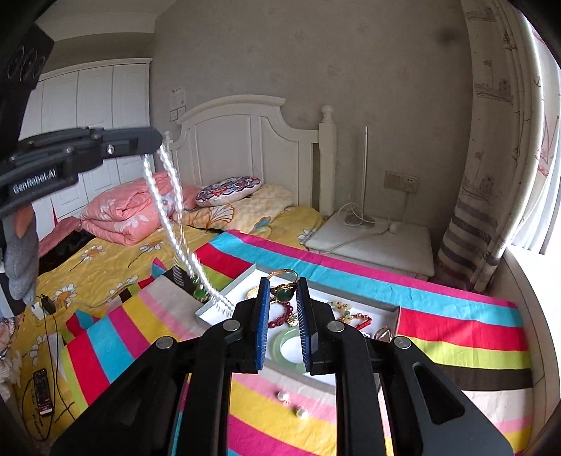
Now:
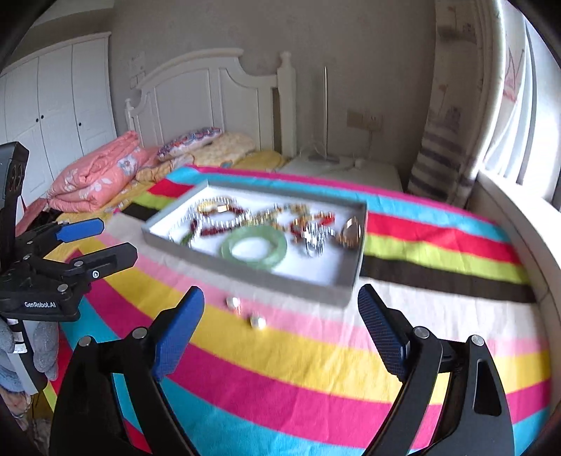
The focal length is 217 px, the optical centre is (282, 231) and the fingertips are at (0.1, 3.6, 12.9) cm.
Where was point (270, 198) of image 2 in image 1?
[314, 292]
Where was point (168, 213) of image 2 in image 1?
[219, 299]
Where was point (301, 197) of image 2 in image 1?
[343, 294]
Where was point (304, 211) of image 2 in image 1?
[345, 311]
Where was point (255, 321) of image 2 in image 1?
[300, 413]
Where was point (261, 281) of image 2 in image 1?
[306, 382]
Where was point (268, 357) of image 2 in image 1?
[307, 438]
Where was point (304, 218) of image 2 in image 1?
[344, 318]
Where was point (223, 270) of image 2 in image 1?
[275, 368]
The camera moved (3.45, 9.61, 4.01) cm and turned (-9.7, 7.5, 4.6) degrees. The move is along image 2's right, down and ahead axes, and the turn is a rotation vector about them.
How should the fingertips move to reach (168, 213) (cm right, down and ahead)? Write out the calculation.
Match in image 1: (219, 299)
Lens distortion: too large to triangulate
Depth ~ 31.3 cm
Right of the camera ~ -18.3 cm
Down from the camera ~ -2.9 cm
From the fingertips = (right, down, depth) - fingertips = (-18.3, -2.9, 31.3) - (0.1, 3.6, 12.9) = (-18.4, -6.5, 18.4) cm
Between the fingers? no
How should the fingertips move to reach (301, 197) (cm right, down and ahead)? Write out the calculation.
Match in image 1: (343, 294)
Lens distortion: too large to triangulate
Depth ~ 33.7 cm
Right of the camera ~ 3.1 cm
Down from the camera ~ -5.4 cm
From the fingertips = (right, down, depth) - fingertips = (3.1, -5.4, 33.7) - (0.1, 3.6, 12.9) = (3.0, -9.0, 20.8) cm
Between the fingers? no
